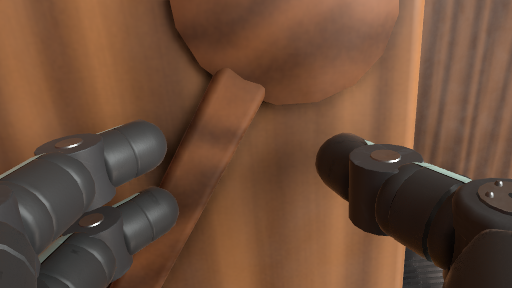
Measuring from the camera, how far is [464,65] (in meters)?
1.083

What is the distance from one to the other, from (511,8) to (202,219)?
1.203m

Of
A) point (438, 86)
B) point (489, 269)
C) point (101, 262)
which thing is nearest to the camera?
point (489, 269)

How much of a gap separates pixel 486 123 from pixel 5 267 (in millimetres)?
1338

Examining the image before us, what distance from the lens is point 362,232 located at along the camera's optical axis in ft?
0.655

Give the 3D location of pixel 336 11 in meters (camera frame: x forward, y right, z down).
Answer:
(0.145, 0.032, -0.053)

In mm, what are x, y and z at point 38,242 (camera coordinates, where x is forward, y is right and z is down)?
(94, -56, 26)

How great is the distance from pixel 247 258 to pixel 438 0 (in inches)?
41.97

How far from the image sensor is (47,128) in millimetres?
171

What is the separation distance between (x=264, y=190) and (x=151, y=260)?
0.069m

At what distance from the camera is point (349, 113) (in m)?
0.175

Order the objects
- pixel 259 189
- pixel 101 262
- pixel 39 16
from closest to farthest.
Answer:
pixel 101 262 → pixel 39 16 → pixel 259 189

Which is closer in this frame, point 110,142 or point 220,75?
point 110,142

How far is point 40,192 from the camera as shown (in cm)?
9.7

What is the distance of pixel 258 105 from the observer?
16.4 centimetres

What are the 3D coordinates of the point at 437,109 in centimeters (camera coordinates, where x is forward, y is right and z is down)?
(112.9, 56.3, -10.7)

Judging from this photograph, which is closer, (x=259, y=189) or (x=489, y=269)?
(x=489, y=269)

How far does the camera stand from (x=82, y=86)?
0.164 m

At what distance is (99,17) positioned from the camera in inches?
6.07

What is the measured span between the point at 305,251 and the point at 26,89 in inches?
6.31

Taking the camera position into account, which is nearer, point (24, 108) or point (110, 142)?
point (110, 142)

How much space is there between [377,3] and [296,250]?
5.15 inches

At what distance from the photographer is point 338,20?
147mm
